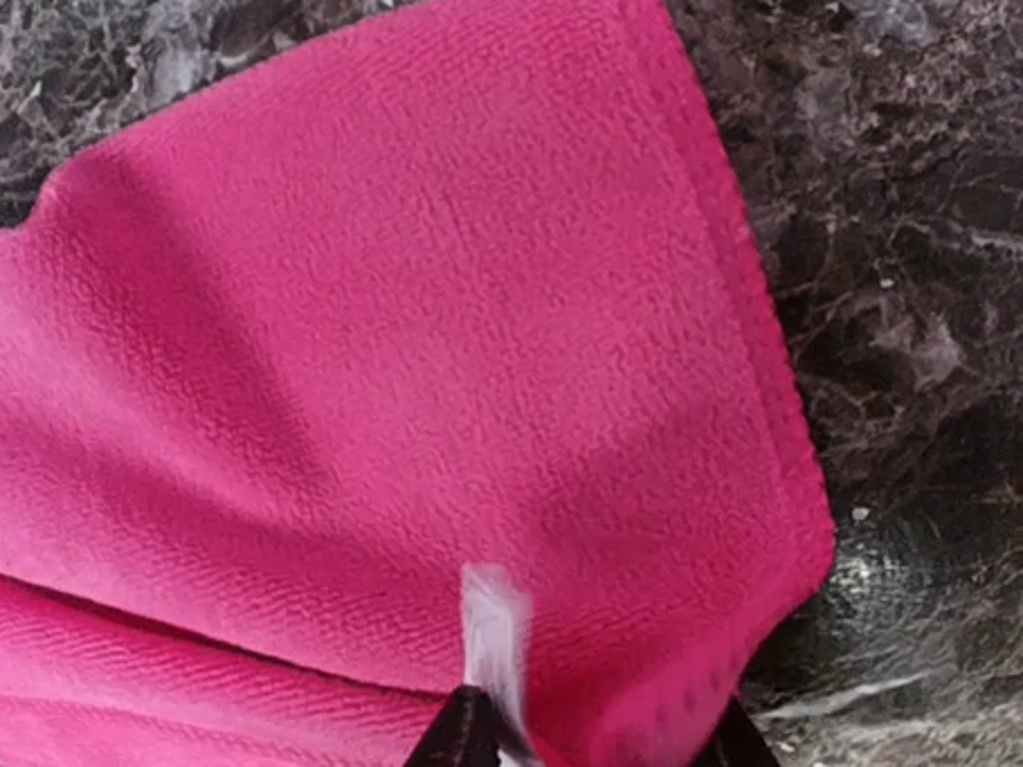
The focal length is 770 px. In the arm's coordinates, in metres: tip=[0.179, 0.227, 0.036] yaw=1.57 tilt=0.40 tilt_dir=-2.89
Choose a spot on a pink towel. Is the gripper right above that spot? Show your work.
Pink towel: at (405, 309)
Where the gripper would land: (596, 683)
Error right in the image ≈ -0.027 m
Error up in the image ≈ 0.054 m
Image right, in the arm's axes = (cos(yaw), sin(yaw)) = (cos(1.57), sin(1.57)) = (0.001, 1.000)
Image up, in the arm's axes = (-sin(yaw), cos(yaw)) = (-1.000, 0.001)
Move = error right · image right + error up · image up = -0.027 · (0.001, 1.000) + 0.054 · (-1.000, 0.001) = (-0.054, -0.027) m
Target = tip + move = (0.179, 0.227) + (-0.054, -0.027) = (0.125, 0.200) m
Distance to move = √((-0.054)² + (-0.027)²) = 0.060 m
Lined up (within 0.02 m)? 0.060 ≥ 0.02, so no
